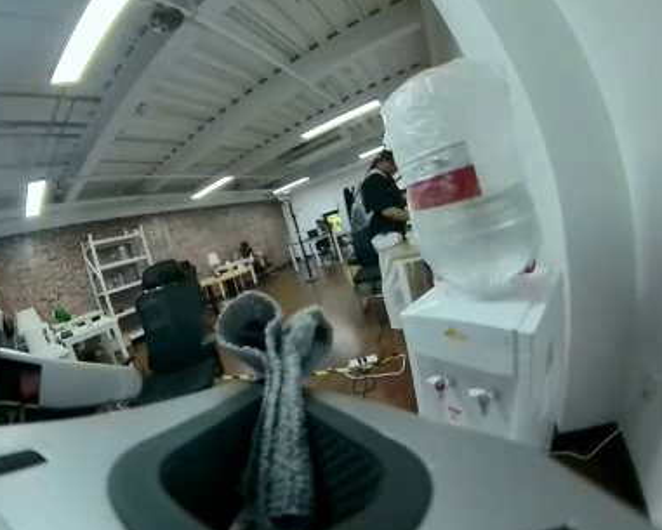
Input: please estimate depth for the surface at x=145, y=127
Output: 2.48 m from the camera.
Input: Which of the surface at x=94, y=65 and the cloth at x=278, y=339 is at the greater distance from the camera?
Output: The surface at x=94, y=65 is further.
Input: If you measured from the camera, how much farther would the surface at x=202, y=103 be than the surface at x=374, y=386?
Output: That's about 0.97 m.
